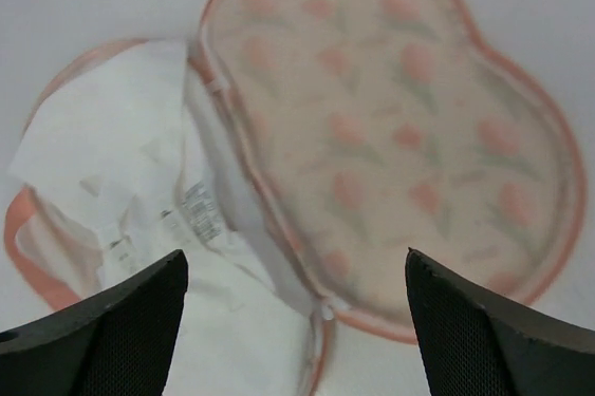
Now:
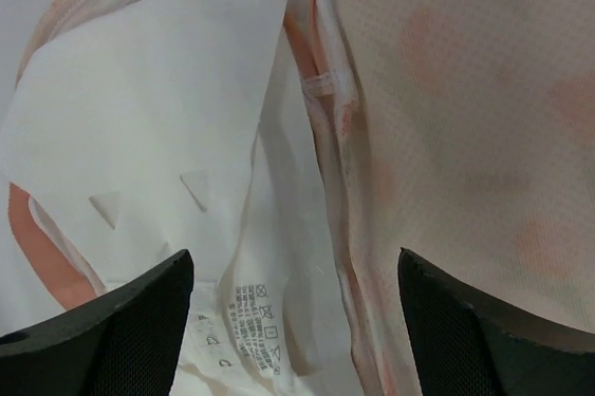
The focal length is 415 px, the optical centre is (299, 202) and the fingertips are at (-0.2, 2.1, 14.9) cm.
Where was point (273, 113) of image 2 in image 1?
[190, 100]
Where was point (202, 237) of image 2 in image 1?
[158, 174]
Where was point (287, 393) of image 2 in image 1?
[229, 246]
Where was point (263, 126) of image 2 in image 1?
[185, 102]
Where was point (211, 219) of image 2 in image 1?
[163, 164]
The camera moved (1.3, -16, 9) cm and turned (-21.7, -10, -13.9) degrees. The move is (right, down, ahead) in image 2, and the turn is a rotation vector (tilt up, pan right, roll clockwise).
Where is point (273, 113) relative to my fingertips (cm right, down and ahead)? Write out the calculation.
Same point in image 1: (190, 100)
Lens distortion: small
Without the rotation = (190, 100) rotated by (21.7, 10, 13.9) degrees = (304, -107)
Disparity in y = -107 - 113 = -220 px
Pixels from centre = -107 - 202 = -309 px
Depth = (focal length * move down - pixels from centre * move ahead) / disparity = (415 * (-16) - (-309) * 9) / (-220) = (-6640 - (-2781)) / (-220) = -3859 / (-220) = 17.5 cm
Right of the camera = (x - centre x) * depth / focal length = (273 - 299) * 17.5 / 415 = -1.1 cm
Down from the camera = (y - centre y) * depth / focal length = (113 - 202) * 17.5 / 415 = -3.8 cm
From the fingertips = (right, down, depth) - fingertips = (-1.1, -3.8, 17.5) - (-0.2, 2.1, 14.9) = (-0.9, -5.9, 2.6) cm
Between the fingers? no
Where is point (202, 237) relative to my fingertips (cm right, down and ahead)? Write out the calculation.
Same point in image 1: (158, 174)
Lens distortion: small
Without the rotation = (158, 174) rotated by (21.7, 10, 13.9) degrees = (255, -19)
Disparity in y = -19 - 237 = -256 px
Pixels from centre = -19 - 202 = -221 px
Depth = (focal length * move down - pixels from centre * move ahead) / disparity = (415 * (-16) - (-221) * 9) / (-256) = (-6640 - (-1989)) / (-256) = -4651 / (-256) = 18.2 cm
Right of the camera = (x - centre x) * depth / focal length = (202 - 299) * 18.2 / 415 = -4.3 cm
Down from the camera = (y - centre y) * depth / focal length = (237 - 202) * 18.2 / 415 = 1.5 cm
From the fingertips = (right, down, depth) - fingertips = (-4.3, 1.5, 18.2) - (-0.2, 2.1, 14.9) = (-4.1, -0.6, 3.3) cm
Between the fingers? no
